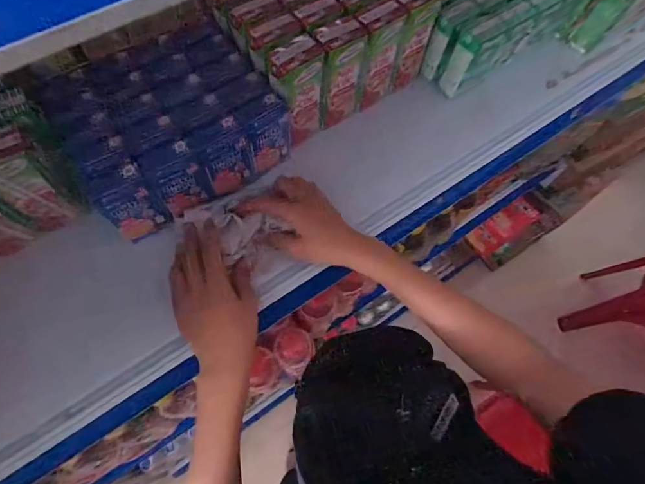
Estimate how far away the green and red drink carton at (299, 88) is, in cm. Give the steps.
Edge pixels: (296, 36), (296, 144)
Actual size: about 12.0 cm
Size in pixels = 144 - 36 = 108 px
Focal length: about 370 px
Distance = focal length * actual size / size in pixels = 370 * 12.0 / 108 = 41.1 cm
